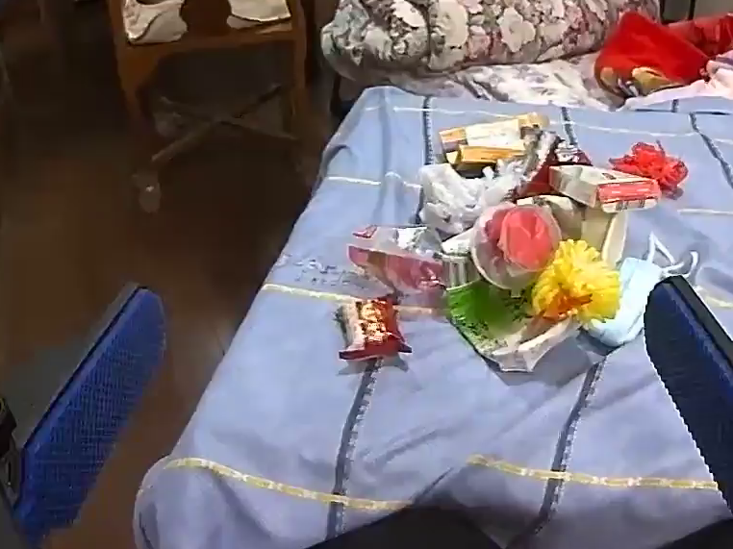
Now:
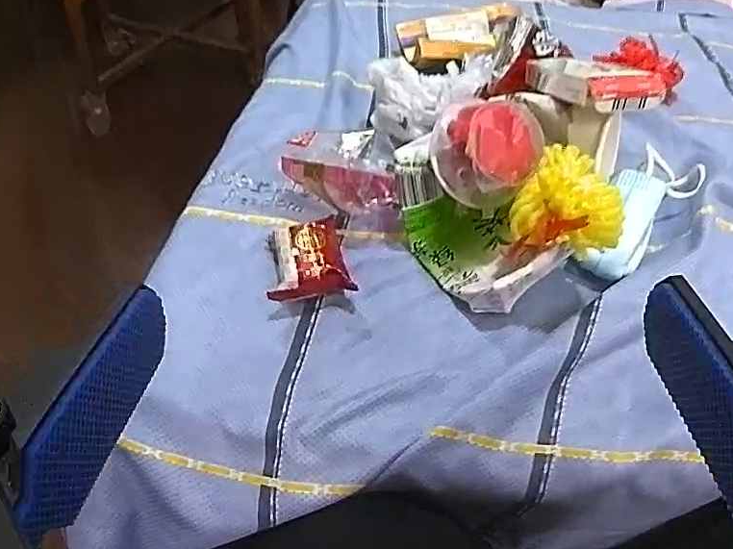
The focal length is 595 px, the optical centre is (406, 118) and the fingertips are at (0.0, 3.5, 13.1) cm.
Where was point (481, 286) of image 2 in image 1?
[509, 350]
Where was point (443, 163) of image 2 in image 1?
[481, 254]
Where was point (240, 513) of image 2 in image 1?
[310, 526]
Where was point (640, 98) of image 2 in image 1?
[640, 200]
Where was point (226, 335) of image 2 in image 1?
[302, 385]
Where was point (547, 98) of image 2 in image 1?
[566, 199]
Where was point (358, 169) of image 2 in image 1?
[411, 257]
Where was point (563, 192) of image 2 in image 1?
[572, 277]
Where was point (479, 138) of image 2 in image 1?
[509, 235]
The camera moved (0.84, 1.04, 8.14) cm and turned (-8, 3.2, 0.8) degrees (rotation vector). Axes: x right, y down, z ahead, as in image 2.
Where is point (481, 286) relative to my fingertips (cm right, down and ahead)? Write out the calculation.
In image 1: (509, 350)
Lens distortion: too large to triangulate
Depth by eye ≈ 29.1 cm
Right of the camera ≈ 3.8 cm
Down from the camera ≈ 8.5 cm
Offset = (right, down, depth) - fingertips = (3.8, 8.5, 29.1) - (0.0, 3.5, 13.1) = (3.8, 5.0, 16.0) cm
Between the fingers? no
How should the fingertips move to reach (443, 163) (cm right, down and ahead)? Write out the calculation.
In image 1: (481, 254)
Lens distortion: small
Without the rotation = (481, 254) rotated by (8, -3.2, -0.8) degrees = (447, 167)
Disparity in x = 447 - 443 = 4 px, too small to triangulate
Depth by eye ≈ 29.5 cm
Right of the camera = (x - centre x) * depth / focal length = (443 - 406) * 29.5 / 595 = 1.8 cm
Down from the camera = (y - centre y) * depth / focal length = (163 - 118) * 29.5 / 595 = 2.2 cm
Offset = (right, down, depth) - fingertips = (1.8, 2.2, 29.5) - (0.0, 3.5, 13.1) = (1.8, -1.3, 16.4) cm
Between the fingers? no
